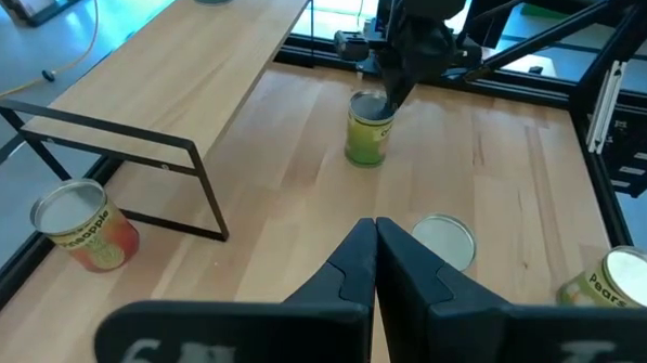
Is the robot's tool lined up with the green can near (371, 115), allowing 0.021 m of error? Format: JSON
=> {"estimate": false}
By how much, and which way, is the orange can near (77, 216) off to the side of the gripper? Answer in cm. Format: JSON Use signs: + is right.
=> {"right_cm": -27.9}
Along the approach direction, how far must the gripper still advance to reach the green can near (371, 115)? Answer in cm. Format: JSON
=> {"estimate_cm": 38.7}
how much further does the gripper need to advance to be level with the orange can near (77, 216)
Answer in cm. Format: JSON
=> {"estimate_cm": 22.2}
